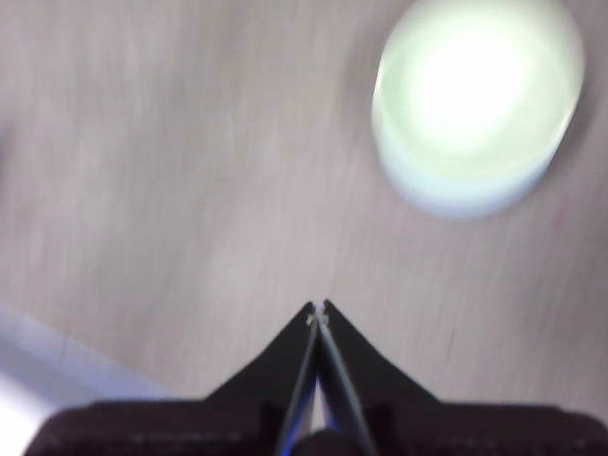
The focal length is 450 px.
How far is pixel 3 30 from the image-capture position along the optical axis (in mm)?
598

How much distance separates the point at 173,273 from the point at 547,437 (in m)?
0.41

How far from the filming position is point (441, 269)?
0.37 m

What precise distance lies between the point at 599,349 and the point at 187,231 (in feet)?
1.17

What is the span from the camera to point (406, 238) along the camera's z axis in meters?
0.39

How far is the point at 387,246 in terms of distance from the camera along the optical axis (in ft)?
1.28

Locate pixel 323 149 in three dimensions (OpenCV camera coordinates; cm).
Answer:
(1.9, -7.5, 43.3)

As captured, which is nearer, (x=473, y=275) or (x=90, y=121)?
(x=473, y=275)

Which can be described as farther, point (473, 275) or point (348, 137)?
point (348, 137)

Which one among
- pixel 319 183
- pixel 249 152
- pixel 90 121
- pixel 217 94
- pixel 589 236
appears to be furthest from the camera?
pixel 90 121

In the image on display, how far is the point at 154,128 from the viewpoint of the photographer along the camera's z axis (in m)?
0.49

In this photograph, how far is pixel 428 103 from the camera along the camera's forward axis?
15.18 inches

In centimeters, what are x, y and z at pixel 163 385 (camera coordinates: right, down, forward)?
(-12.1, 13.6, 39.7)

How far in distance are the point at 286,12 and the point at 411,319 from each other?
1.141ft

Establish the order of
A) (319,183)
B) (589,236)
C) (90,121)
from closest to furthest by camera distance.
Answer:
(589,236)
(319,183)
(90,121)

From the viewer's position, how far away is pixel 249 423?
2.17 inches

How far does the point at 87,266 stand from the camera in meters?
0.45

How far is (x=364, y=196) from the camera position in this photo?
0.41 metres

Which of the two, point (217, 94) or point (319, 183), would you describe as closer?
point (319, 183)

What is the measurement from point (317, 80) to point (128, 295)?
278mm

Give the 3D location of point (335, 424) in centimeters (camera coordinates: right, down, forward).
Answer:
(0.7, 4.3, 10.0)

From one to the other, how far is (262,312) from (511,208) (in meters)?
0.23
